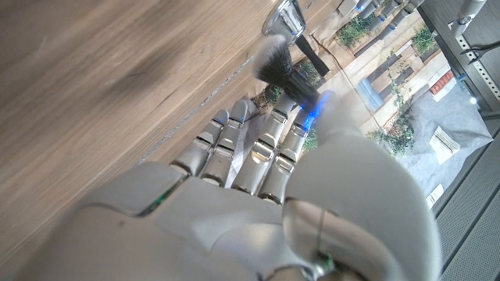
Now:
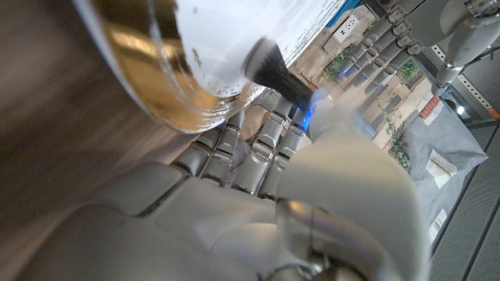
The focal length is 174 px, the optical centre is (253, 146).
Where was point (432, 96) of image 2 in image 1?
[445, 72]
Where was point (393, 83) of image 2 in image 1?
[407, 54]
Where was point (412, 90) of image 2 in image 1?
[426, 63]
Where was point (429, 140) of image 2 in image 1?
[436, 116]
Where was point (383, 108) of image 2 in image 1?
[393, 78]
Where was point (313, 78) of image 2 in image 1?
[325, 41]
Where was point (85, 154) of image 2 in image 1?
out of view
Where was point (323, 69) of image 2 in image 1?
[336, 33]
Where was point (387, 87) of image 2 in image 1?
[400, 57]
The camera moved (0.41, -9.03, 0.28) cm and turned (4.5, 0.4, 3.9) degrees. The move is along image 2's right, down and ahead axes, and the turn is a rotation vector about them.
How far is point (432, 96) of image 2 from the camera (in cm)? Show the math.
Same point in image 1: (445, 72)
Lens distortion: small, but non-square pixels can throw off triangulation
Depth by eye: about 81.4 cm
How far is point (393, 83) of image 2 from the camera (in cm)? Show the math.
Same point in image 1: (407, 54)
Lens distortion: small, but non-square pixels can throw off triangulation
Depth by eye: about 78.7 cm
